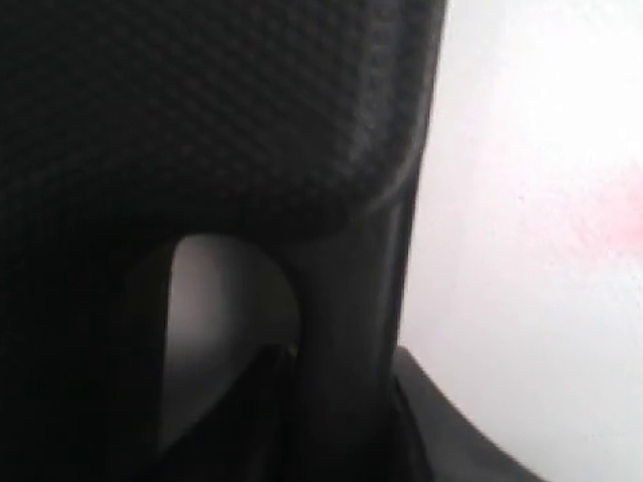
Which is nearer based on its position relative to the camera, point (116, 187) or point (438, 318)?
point (116, 187)

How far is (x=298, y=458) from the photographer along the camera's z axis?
0.255 ft

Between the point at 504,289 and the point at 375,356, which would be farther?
the point at 504,289

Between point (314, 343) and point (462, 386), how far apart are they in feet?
0.17

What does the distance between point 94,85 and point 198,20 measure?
0.042 feet

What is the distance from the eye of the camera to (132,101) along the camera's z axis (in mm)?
70

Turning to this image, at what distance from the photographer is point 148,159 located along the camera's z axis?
71 millimetres

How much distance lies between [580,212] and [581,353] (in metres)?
0.03

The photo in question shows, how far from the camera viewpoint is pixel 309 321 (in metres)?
0.09

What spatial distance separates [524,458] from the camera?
0.13 metres

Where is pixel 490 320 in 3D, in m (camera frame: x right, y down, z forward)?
(0.032, 0.015, 0.125)

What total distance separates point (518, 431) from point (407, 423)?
51 millimetres

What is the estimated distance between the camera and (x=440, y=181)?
0.396 ft

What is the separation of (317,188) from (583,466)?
0.09 meters

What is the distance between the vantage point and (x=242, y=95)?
71 mm

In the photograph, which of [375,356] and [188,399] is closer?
[375,356]

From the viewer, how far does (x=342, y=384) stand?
87mm

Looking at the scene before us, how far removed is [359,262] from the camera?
83mm

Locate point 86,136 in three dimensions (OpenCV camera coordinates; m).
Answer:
(-0.025, -0.011, 0.070)

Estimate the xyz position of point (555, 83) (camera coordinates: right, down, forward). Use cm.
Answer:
(4.1, -2.8, 11.7)

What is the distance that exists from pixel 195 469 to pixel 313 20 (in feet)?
0.17
